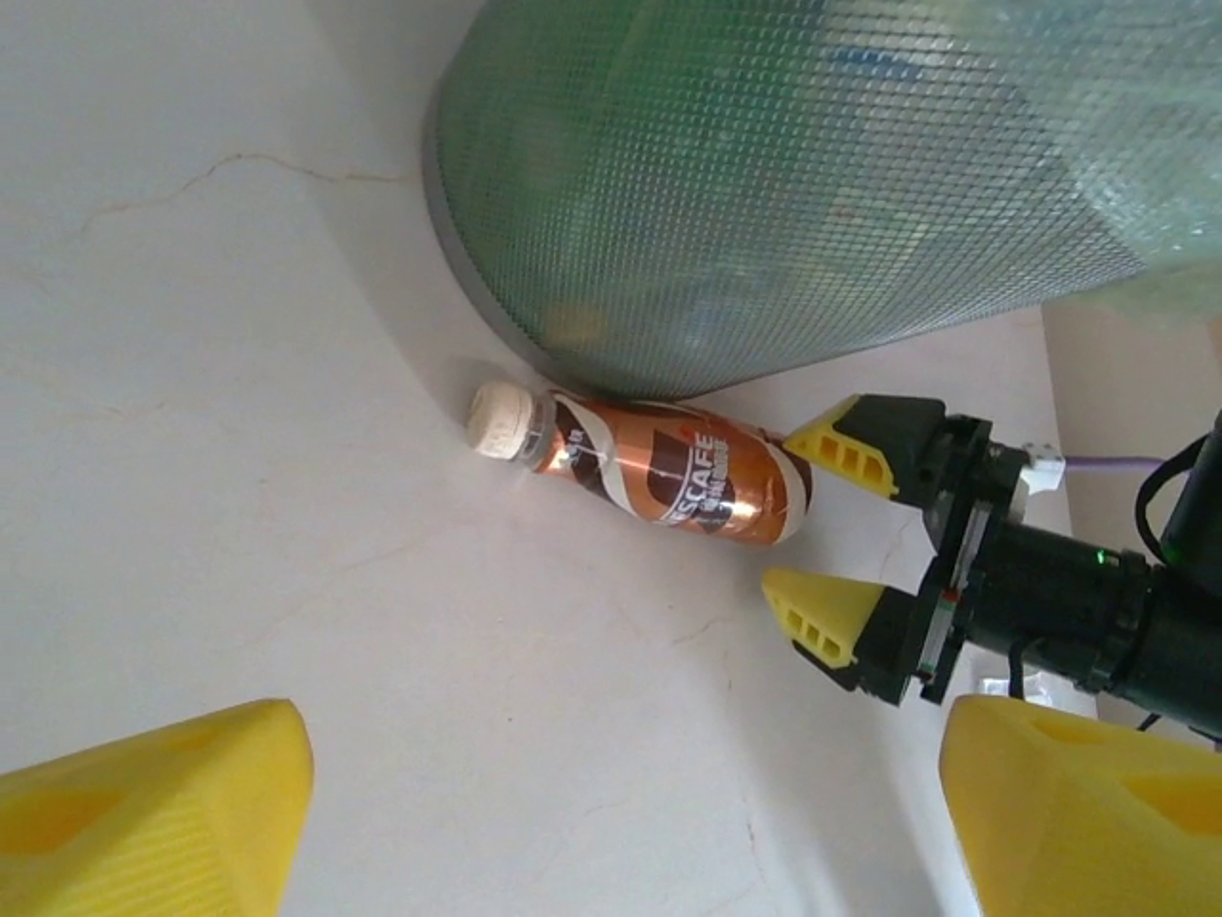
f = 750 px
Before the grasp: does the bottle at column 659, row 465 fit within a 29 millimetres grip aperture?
no
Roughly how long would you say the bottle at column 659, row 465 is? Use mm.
around 165 millimetres
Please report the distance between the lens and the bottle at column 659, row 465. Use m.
around 0.329 metres
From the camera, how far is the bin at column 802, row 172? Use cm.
around 20.6 centimetres
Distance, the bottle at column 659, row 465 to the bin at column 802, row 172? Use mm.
around 151 millimetres
